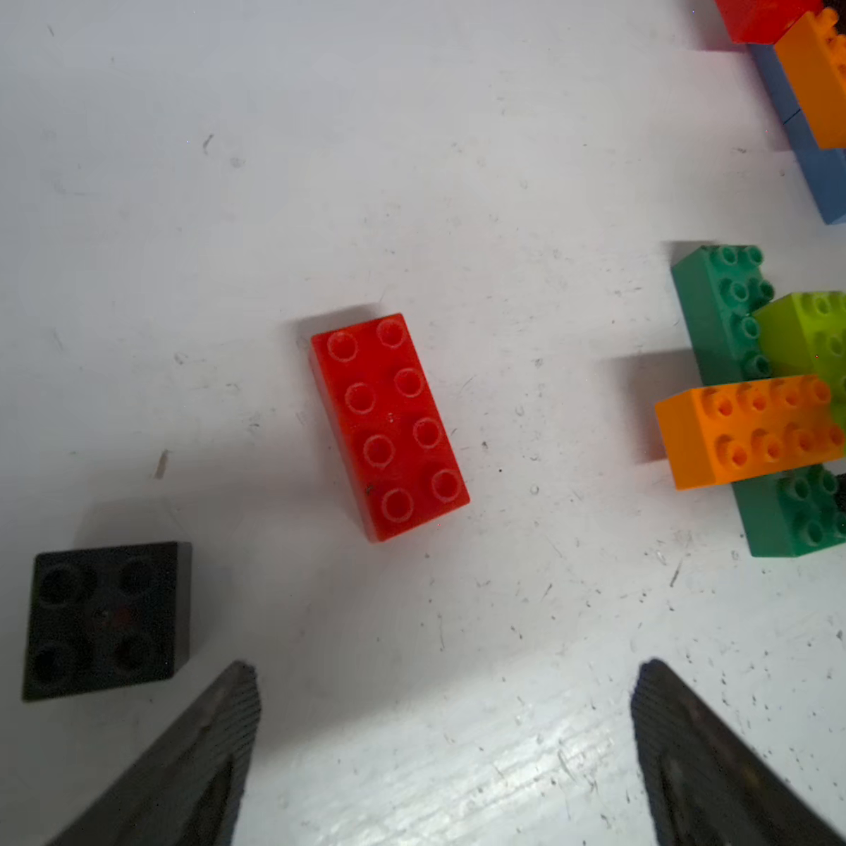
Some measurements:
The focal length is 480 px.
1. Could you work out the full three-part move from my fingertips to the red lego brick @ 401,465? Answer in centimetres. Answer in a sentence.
It needs 1.3cm to the left, 0.9cm up and 6.1cm forward.
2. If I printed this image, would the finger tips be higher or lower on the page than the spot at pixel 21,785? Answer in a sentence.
The finger tips are higher in the image.
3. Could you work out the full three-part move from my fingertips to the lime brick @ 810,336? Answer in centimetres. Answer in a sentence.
It needs 14.4cm to the right, 2.9cm up and 11.7cm forward.
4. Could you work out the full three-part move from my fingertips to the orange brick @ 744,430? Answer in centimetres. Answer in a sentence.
It needs 10.5cm to the right, 0.8cm up and 8.3cm forward.
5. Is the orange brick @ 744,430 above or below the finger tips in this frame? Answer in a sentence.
The orange brick @ 744,430 appears above the finger tips in the frame.
